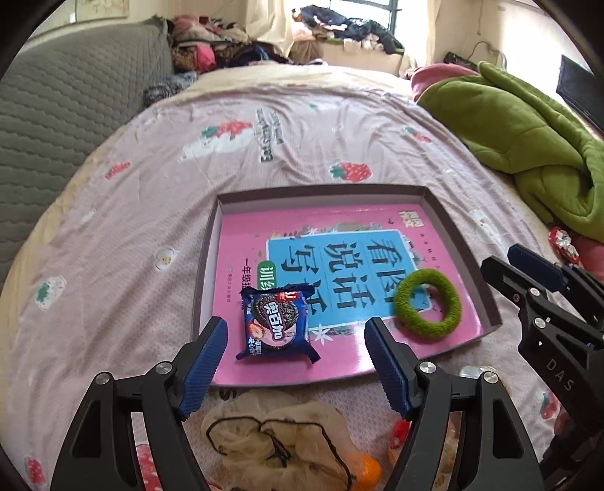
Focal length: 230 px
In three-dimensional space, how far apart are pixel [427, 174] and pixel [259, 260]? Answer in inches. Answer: 13.6
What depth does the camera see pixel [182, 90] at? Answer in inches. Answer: 32.1
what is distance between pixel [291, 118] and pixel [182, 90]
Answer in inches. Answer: 32.5
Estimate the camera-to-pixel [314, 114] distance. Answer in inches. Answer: 19.1
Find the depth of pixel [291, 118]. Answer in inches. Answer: 18.4
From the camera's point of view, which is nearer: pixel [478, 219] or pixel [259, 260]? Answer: pixel [259, 260]
